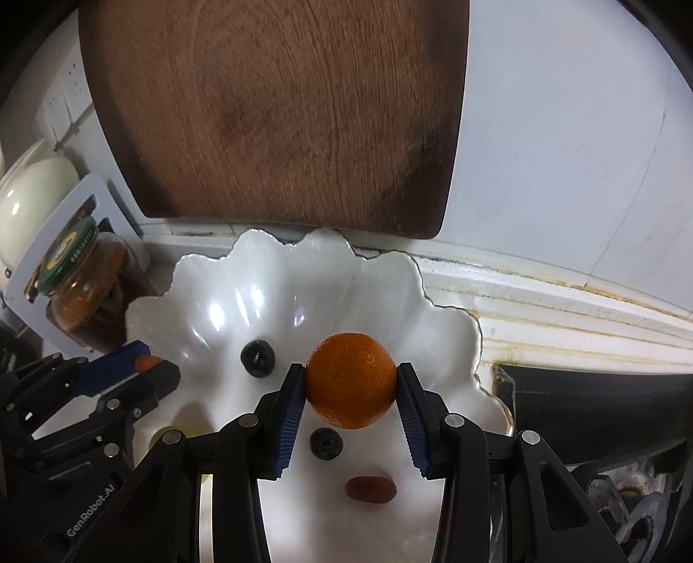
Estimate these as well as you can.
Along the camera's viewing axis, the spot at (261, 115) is 10.8 cm out.
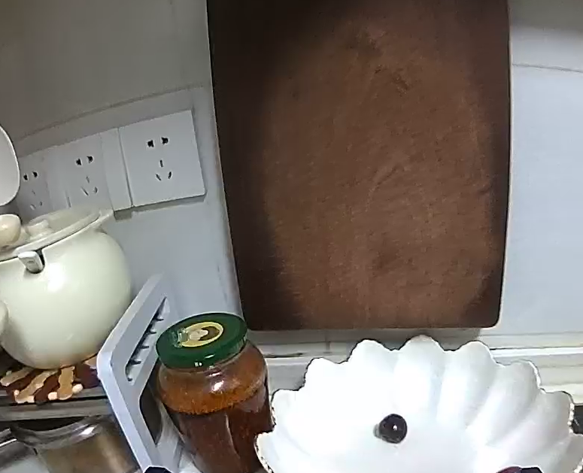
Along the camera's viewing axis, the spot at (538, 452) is 34.3 cm out.
